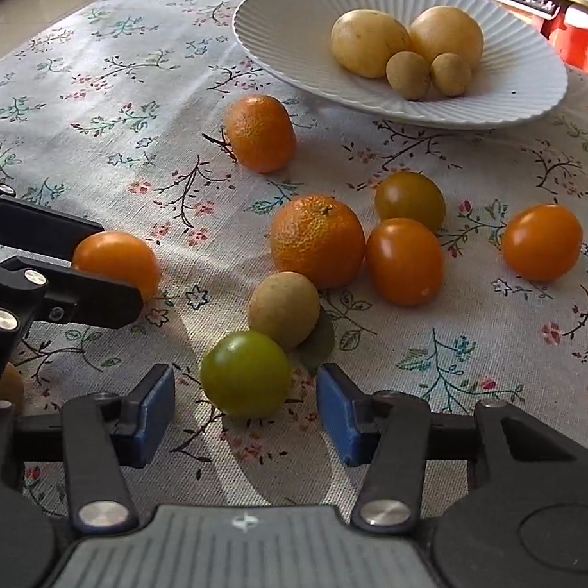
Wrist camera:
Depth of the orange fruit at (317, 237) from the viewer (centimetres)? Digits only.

17.2

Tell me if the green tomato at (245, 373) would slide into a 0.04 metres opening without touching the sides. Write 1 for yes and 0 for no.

1

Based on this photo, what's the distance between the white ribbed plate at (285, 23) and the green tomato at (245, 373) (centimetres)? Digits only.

23.8

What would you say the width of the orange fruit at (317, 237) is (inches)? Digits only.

1.5

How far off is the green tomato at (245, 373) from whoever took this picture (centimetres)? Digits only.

14.4

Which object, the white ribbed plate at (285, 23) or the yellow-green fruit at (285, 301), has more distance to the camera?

white ribbed plate

